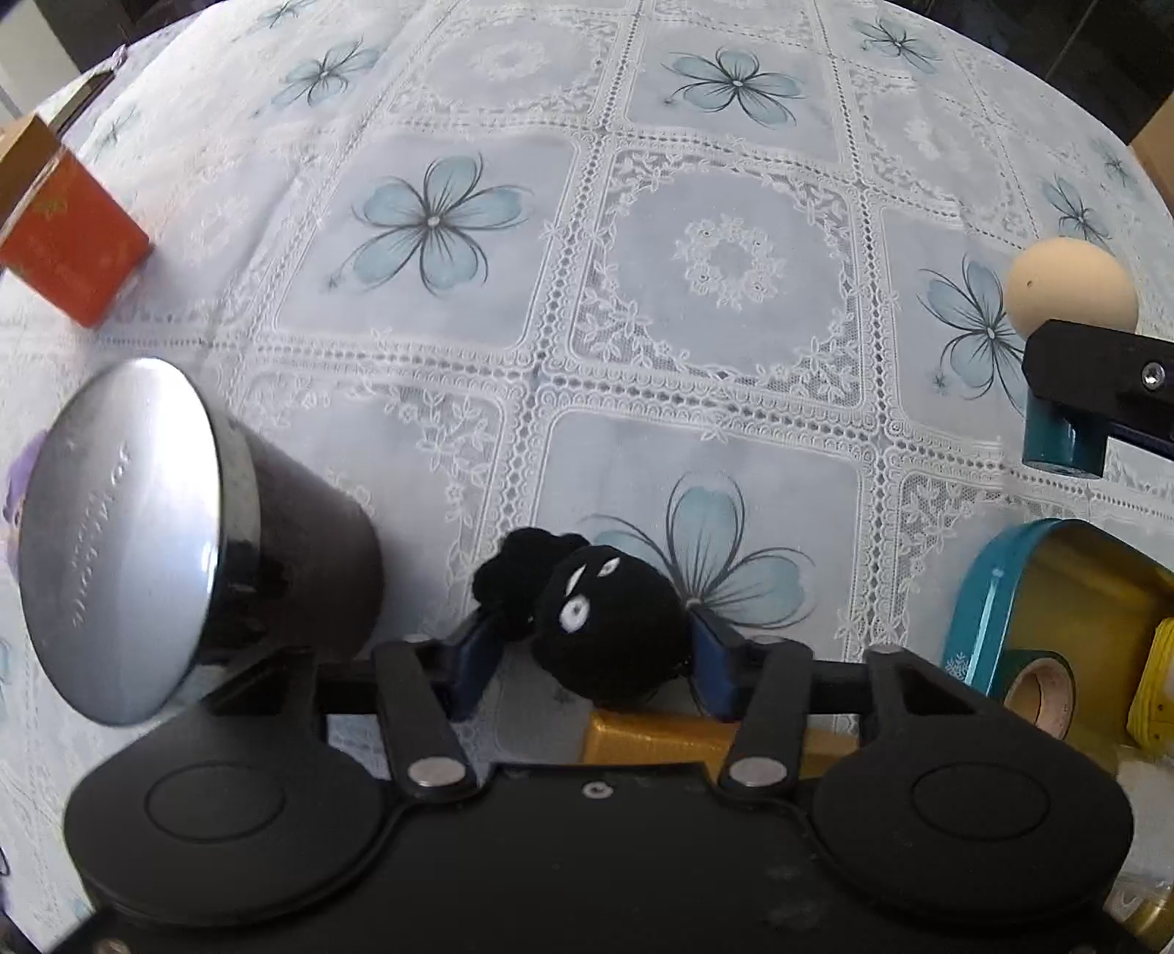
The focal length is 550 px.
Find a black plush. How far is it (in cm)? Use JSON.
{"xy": [609, 621], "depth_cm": 12.2}
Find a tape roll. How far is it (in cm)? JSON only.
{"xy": [1033, 680], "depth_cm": 15.4}
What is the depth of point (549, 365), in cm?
18.7
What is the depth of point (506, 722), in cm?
15.9
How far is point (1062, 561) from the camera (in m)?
0.162
